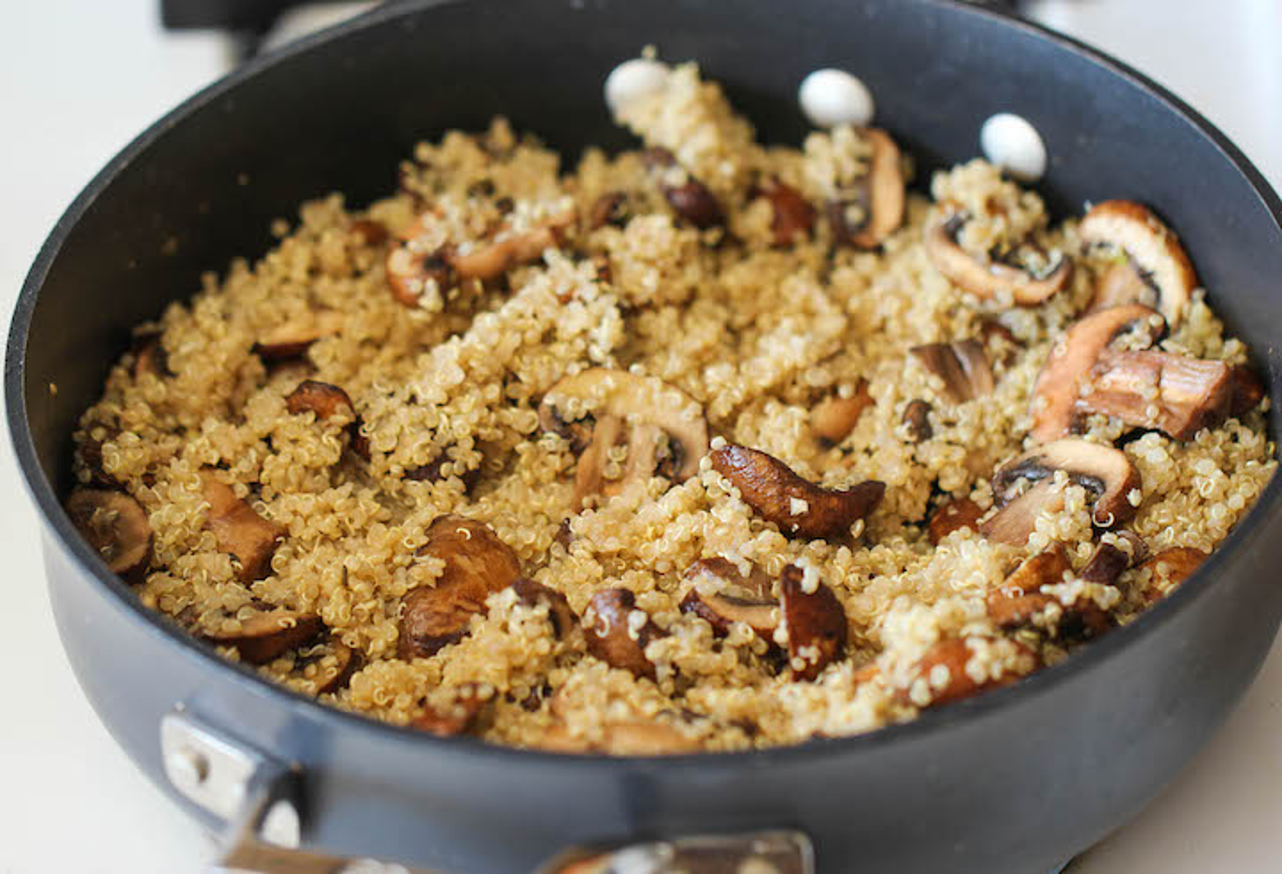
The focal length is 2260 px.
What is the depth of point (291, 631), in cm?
42.8
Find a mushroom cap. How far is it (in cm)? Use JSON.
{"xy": [632, 408], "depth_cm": 47.1}
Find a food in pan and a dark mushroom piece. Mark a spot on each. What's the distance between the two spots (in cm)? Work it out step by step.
Food in pan: pixel (673, 440), depth ≈ 46.9 cm
Dark mushroom piece: pixel (1129, 381), depth ≈ 45.8 cm
Difference across the image ≈ 9.3 cm
Depth difference = 46.9 - 45.8 = 1.1 cm
Total distance = sqrt(difference across the image^2 + depth difference^2) = sqrt(9.3^2 + 1.1^2) = 9.4 cm
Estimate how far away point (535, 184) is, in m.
0.536
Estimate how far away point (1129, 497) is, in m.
0.439
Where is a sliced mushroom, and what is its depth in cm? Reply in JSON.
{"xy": [793, 493], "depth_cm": 44.0}
